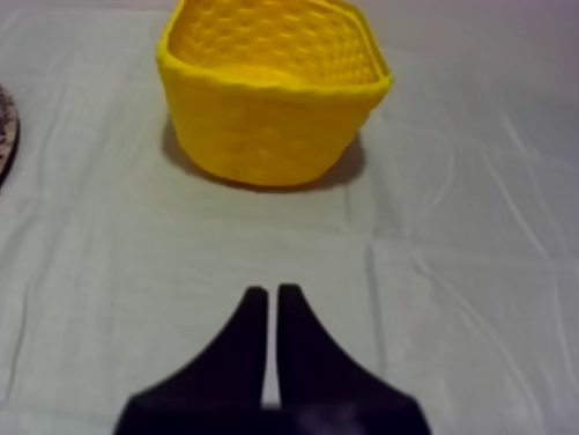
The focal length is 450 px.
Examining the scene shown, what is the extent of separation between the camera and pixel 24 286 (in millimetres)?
267

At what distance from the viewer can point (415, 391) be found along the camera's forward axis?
10.69 inches

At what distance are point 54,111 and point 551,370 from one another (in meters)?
0.50

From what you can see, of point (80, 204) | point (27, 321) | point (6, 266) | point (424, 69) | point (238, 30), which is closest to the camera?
point (27, 321)

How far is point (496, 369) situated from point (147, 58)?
471 mm

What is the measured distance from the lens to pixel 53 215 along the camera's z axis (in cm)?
31.0

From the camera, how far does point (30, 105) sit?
391 mm

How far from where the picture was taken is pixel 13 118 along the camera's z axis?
1.176 feet

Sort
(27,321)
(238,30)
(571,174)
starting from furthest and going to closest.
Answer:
1. (571,174)
2. (238,30)
3. (27,321)

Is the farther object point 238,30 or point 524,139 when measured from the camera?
point 524,139

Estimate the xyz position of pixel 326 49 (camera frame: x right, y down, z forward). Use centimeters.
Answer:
(4.0, -18.0, 45.7)

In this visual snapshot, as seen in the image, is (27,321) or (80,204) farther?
(80,204)

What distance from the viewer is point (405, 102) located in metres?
0.51

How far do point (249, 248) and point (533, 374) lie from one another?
239 mm

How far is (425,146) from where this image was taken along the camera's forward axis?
0.46m

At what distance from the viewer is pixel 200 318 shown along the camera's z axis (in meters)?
0.28

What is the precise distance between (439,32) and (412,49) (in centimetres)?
5.0

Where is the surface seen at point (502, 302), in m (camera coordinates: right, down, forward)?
(0.174, 0.069, 0.334)

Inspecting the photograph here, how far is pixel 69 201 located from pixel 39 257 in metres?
0.06

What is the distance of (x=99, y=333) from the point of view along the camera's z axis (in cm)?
25.9

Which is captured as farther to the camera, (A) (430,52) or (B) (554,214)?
(A) (430,52)

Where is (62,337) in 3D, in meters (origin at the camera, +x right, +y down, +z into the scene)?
(-0.143, 0.075, 0.251)

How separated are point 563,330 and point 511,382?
0.09 meters
